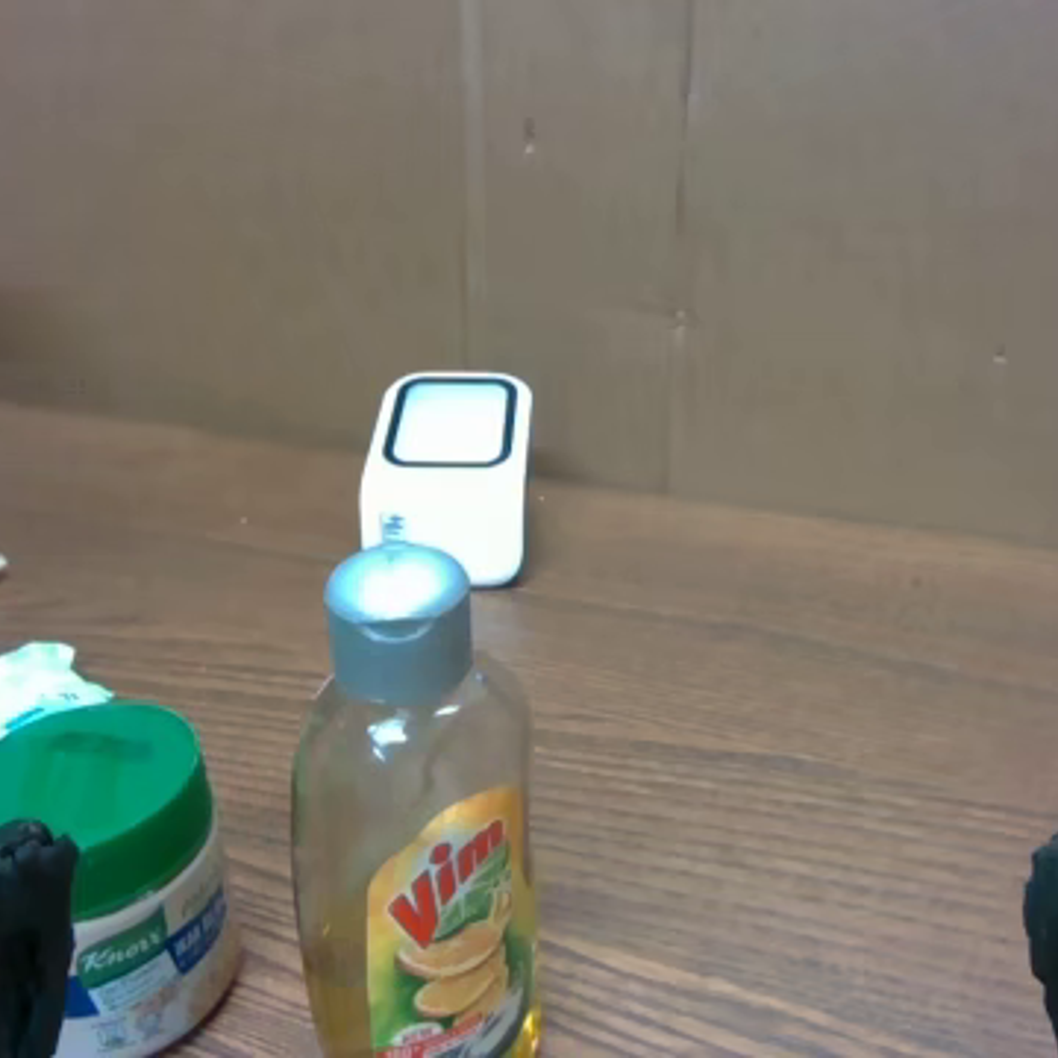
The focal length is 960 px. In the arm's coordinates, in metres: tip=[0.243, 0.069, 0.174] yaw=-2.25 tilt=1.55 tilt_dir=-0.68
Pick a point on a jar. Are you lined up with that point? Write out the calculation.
Jar: pixel (95, 774)
Going straight down, the gripper lands: below the image
Error right in the image ≈ -0.131 m
Error up in the image ≈ 0.136 m
Image right, in the arm's axes = (cos(yaw), sin(yaw)) = (cos(-2.25), sin(-2.25)) = (-0.628, -0.778)
Image up, in the arm's axes = (-sin(yaw), cos(yaw)) = (0.778, -0.628)
Move = error right × image right + error up × image up = -0.131 × (-0.628, -0.778) + 0.136 × (0.778, -0.628) = (0.188, 0.017) m
New position = tip + move = (0.243, 0.069) + (0.188, 0.017) = (0.431, 0.086) m
Length of the move = √(0.188² + 0.017²) = 0.189 m
Lined up (within 0.02 m)? 0.189 ≥ 0.02, so no
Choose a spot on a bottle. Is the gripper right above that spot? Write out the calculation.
Bottle: pixel (415, 868)
Going straight down, the gripper lands: below the image
Error right in the image ≈ -0.034 m
Error up in the image ≈ 0.087 m
Image right, in the arm's axes = (cos(yaw), sin(yaw)) = (cos(-2.25), sin(-2.25)) = (-0.628, -0.778)
Image up, in the arm's axes = (-sin(yaw), cos(yaw)) = (0.778, -0.628)
Move = error right × image right + error up × image up = -0.034 × (-0.628, -0.778) + 0.087 × (0.778, -0.628) = (0.089, -0.028) m
New position = tip + move = (0.243, 0.069) + (0.089, -0.028) = (0.332, 0.041) m
Length of the move = √(0.089² + (-0.028)²) = 0.093 m
Lined up (within 0.02 m)? 0.093 ≥ 0.02, so no
